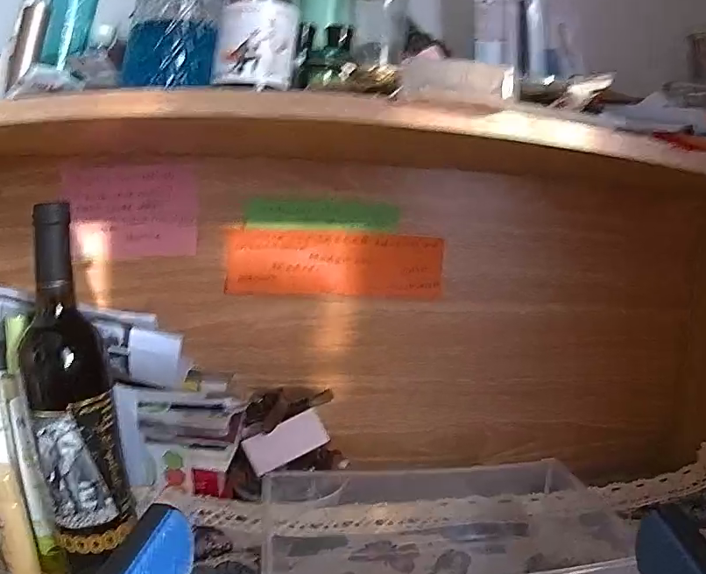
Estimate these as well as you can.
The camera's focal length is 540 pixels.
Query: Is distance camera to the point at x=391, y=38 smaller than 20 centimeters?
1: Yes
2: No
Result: 2
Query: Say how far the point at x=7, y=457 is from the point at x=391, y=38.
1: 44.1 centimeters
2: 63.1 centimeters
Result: 1
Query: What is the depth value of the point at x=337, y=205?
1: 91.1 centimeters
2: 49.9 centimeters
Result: 2
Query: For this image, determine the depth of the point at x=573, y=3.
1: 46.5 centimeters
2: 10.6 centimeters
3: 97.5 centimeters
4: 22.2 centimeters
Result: 1
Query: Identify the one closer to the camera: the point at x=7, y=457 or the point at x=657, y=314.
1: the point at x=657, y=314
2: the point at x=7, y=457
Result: 2
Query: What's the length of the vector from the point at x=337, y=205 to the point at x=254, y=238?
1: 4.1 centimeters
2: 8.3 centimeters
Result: 2
